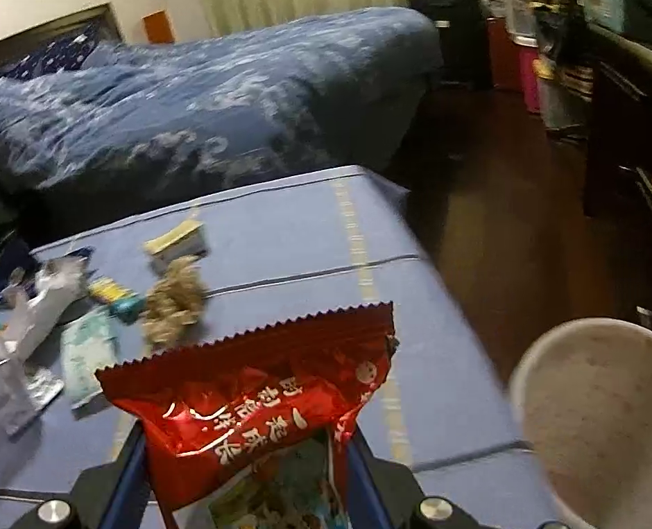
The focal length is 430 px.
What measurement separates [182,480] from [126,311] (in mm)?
246

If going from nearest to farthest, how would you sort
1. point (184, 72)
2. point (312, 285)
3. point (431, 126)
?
1. point (312, 285)
2. point (184, 72)
3. point (431, 126)

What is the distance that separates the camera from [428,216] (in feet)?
4.47

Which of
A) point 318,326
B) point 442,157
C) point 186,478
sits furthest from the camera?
point 442,157

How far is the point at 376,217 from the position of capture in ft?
1.25

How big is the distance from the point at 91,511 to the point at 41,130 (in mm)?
891

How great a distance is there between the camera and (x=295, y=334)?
0.362 ft

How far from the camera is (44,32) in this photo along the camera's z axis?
6.363 ft

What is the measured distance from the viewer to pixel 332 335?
113 millimetres

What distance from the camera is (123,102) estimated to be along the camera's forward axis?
789mm

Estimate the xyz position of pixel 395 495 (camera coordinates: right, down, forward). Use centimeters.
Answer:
(1.6, 4.7, 8.0)

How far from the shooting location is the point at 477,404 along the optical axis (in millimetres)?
212

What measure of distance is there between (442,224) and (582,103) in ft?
3.53

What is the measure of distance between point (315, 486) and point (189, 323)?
8.26 inches

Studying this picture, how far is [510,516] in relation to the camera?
0.16 m

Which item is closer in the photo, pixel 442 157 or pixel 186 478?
pixel 186 478

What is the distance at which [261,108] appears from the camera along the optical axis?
57.9cm

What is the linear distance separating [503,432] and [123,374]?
0.18 metres

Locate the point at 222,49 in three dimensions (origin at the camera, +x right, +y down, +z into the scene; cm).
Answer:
(-35.1, -82.6, 143.9)

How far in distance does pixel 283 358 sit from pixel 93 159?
0.66 metres

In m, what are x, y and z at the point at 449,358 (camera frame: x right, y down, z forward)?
(0.074, 0.053, 0.241)

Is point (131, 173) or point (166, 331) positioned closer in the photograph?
point (166, 331)
